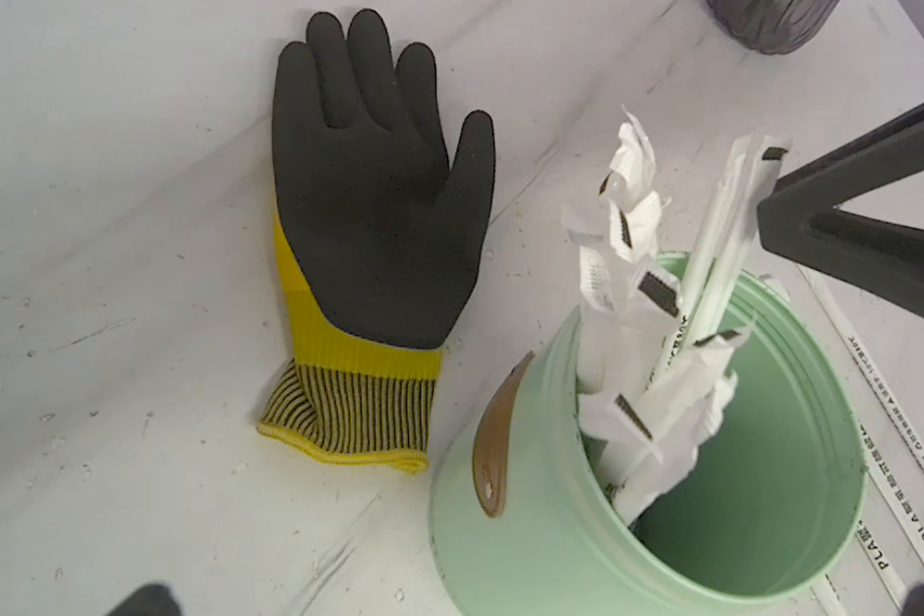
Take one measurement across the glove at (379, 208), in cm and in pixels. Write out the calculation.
Actual size ≈ 22.1 cm
Edge pixels: (368, 463), (388, 38)
Size in pixels = √((388 - 368)² + (463 - 38)²) = 425 px
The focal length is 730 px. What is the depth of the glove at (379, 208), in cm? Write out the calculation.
Depth = focal length × actual size / size in pixels = 730 × 22.1 / 425 = 38.0 cm
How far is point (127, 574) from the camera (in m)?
0.275
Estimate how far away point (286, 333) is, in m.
0.341
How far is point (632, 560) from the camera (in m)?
0.197
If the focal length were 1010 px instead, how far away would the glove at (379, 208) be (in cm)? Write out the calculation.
Depth = focal length × actual size / size in pixels = 1010 × 22.1 / 425 = 52.5 cm
